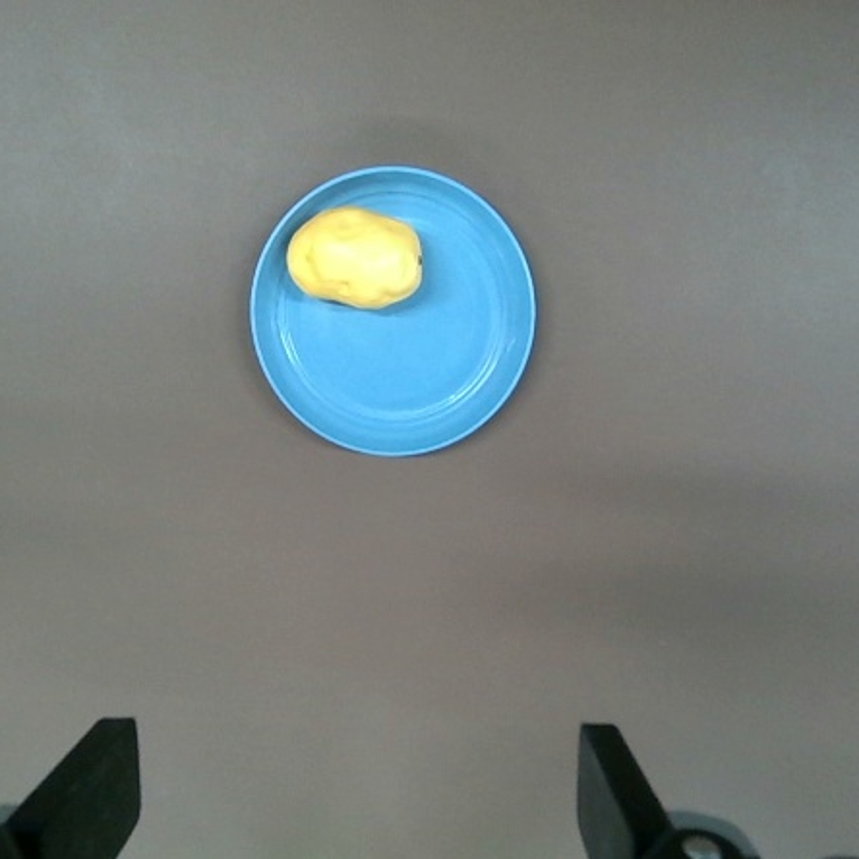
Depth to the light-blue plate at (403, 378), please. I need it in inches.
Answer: About 21.8 inches from the camera.
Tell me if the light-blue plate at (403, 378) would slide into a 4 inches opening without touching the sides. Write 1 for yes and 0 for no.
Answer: 0
